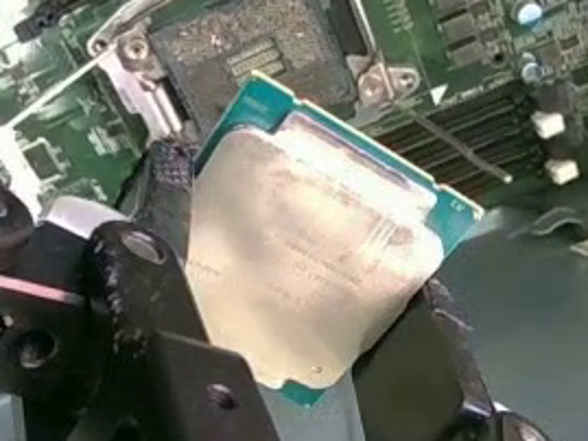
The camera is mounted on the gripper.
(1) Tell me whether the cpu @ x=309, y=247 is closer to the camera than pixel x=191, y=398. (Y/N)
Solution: N
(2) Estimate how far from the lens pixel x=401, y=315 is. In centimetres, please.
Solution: about 15.2 cm
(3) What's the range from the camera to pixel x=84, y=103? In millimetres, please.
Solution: about 319 mm
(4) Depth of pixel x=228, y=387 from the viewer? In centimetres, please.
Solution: about 8.8 cm
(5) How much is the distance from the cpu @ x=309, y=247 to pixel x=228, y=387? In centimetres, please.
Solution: about 5.9 cm
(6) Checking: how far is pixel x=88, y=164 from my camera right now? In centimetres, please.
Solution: about 33.1 cm
